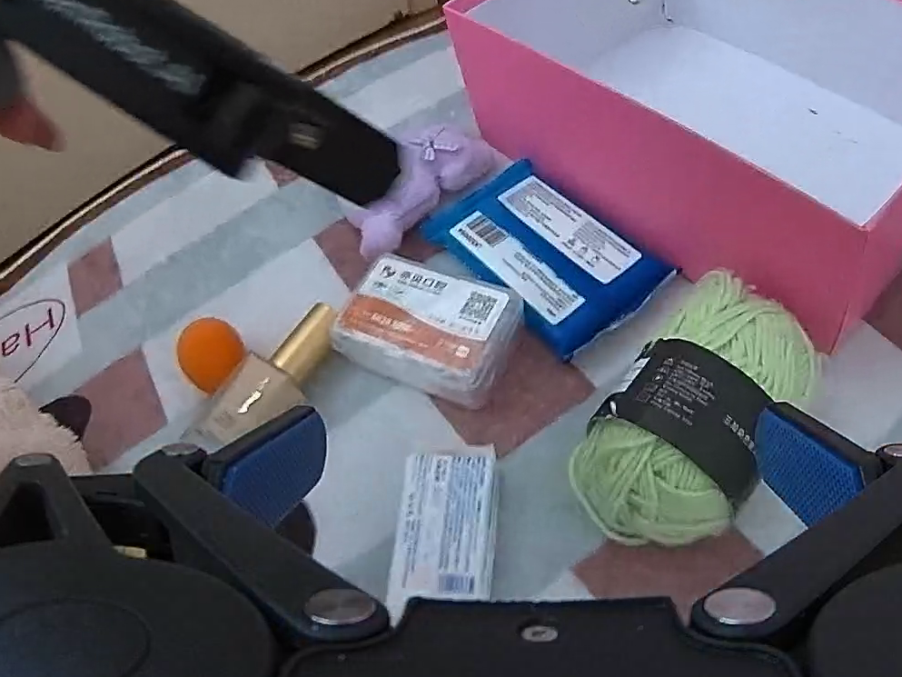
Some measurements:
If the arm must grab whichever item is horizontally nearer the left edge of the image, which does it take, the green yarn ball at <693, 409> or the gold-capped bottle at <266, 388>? The gold-capped bottle.
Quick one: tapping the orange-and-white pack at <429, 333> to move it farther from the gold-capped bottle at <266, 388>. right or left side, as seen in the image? Left.
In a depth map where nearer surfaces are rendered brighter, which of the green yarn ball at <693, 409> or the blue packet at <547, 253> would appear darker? The blue packet.
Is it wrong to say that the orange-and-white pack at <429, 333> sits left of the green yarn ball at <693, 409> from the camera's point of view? No.
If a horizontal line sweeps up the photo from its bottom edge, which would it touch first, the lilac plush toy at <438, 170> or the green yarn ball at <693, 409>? The green yarn ball.
